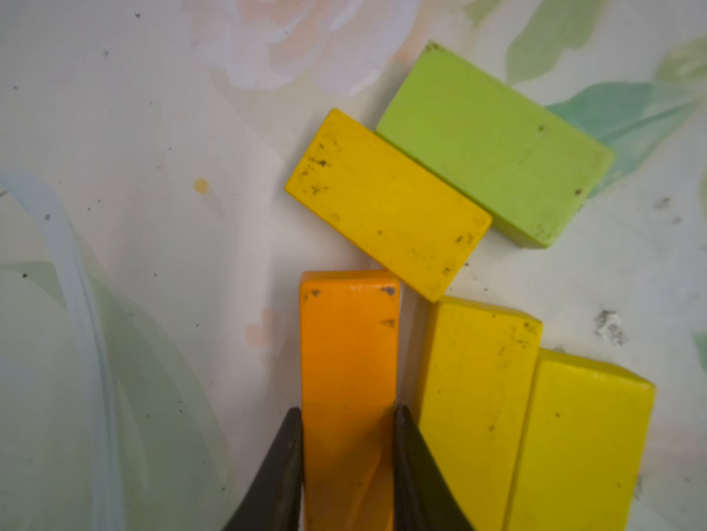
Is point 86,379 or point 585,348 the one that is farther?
point 86,379

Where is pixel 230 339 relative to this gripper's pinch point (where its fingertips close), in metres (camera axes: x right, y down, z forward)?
(-0.050, -0.019, 0.027)

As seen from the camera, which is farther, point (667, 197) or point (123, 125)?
point (123, 125)

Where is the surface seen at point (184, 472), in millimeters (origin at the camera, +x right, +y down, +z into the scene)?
(-74, 84, 131)

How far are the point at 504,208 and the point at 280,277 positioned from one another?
8.2 centimetres

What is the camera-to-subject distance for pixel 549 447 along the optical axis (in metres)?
0.092

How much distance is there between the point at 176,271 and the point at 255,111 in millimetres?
70

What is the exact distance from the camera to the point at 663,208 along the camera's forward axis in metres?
0.095

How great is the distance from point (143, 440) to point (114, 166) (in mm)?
114

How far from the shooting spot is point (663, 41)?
0.092 meters

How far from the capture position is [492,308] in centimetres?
9.7

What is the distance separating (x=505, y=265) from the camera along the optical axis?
0.104 meters

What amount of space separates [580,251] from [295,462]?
10.7cm

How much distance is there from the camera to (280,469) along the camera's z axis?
7.1cm

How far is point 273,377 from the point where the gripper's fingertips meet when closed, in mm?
41

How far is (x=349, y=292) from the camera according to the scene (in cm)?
8.7

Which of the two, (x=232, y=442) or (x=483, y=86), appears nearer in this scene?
(x=483, y=86)

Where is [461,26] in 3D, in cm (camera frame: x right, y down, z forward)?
(3.7, -7.7, 10.1)

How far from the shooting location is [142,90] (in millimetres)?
122

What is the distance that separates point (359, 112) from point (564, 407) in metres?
0.112

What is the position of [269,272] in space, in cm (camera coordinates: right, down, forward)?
(-3.4, 0.2, 11.8)

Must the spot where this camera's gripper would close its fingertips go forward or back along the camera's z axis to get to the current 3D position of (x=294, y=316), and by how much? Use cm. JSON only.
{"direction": "forward", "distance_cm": 2.1}

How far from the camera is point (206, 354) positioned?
12.6cm

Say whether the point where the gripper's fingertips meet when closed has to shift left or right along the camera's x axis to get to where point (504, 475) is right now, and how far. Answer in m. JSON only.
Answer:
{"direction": "right", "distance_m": 0.048}

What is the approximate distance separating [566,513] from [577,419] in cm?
2.8
